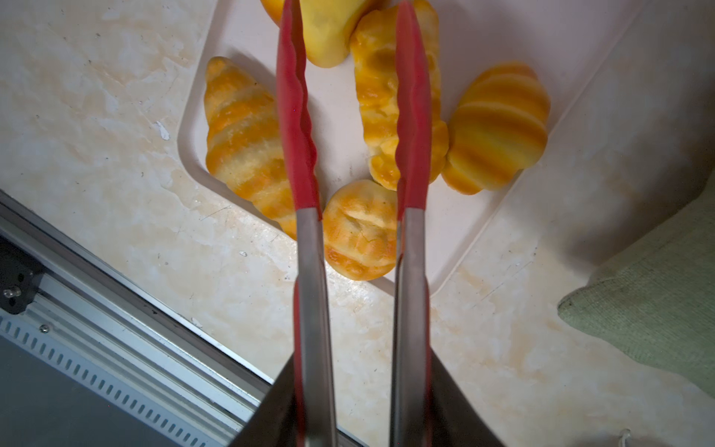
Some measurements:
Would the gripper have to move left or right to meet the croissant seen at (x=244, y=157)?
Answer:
Left.
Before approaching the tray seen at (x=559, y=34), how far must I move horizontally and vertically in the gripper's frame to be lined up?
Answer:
Right 15.3 centimetres, up 12.1 centimetres.
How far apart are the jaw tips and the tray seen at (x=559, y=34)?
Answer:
26.0 centimetres.
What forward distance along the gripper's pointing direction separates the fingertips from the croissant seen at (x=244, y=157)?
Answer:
11.6 centimetres.
